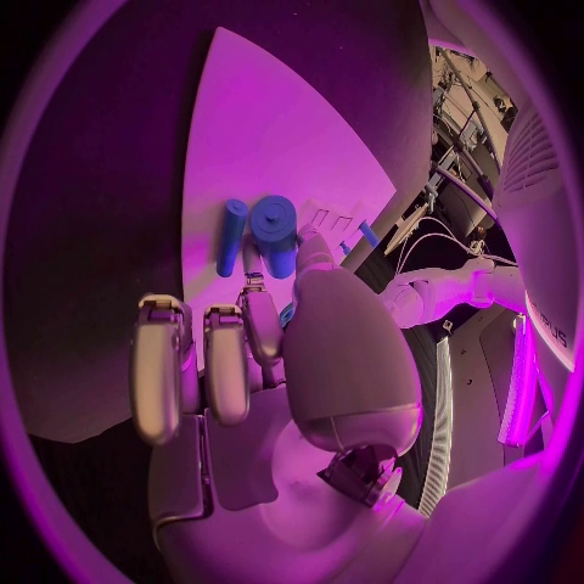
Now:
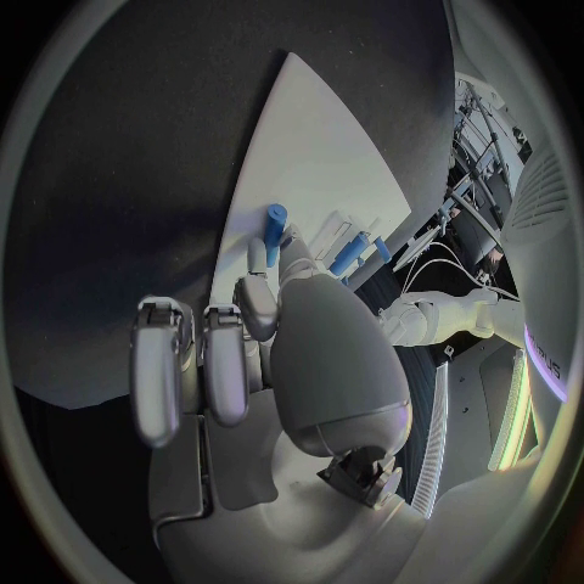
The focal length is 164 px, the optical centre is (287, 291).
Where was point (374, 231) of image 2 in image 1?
[356, 216]
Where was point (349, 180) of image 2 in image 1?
[320, 162]
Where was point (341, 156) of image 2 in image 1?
[304, 135]
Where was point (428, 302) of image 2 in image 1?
[423, 280]
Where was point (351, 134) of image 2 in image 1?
[312, 108]
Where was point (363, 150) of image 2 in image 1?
[330, 125]
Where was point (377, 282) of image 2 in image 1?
[370, 268]
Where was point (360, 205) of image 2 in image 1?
[337, 188]
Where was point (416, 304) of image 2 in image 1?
[411, 284]
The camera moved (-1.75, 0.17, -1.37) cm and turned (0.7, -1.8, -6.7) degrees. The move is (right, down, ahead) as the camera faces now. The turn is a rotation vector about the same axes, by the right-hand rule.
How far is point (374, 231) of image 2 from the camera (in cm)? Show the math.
In image 1: (356, 216)
Lens distortion: too large to triangulate
Estimated depth ≈ 24.9 cm
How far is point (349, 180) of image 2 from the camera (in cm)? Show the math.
In image 1: (320, 162)
Lens distortion: too large to triangulate
Estimated depth ≈ 13.5 cm
